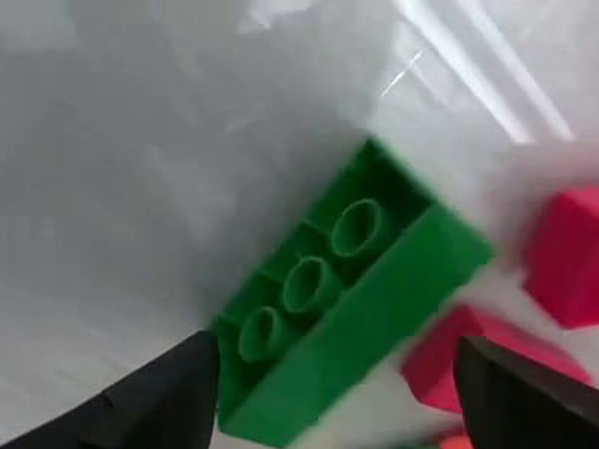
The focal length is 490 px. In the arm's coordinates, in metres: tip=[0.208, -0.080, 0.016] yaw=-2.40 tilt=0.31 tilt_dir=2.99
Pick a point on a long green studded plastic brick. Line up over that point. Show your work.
Long green studded plastic brick: pixel (338, 293)
Going straight down, the gripper lands at: (339, 353)
Gap right in the image ≈ -0.002 m
Gap up in the image ≈ 0.019 m
Image right, in the arm's axes = (cos(yaw), sin(yaw)) = (cos(-2.40), sin(-2.40)) = (-0.737, -0.675)
Image up, in the arm's axes = (-sin(yaw), cos(yaw)) = (0.675, -0.737)
Move = gap right * image right + gap up * image up = -0.002 * (-0.737, -0.675) + 0.019 * (0.675, -0.737) = (0.014, -0.013) m
Goal = tip + move = (0.208, -0.080) + (0.014, -0.013) = (0.222, -0.093) m
Distance to move = sqrt(0.014^2 + (-0.013)^2) = 0.019 m
Lined up already (within 0.02 m)? 0.019 < 0.02, so yes
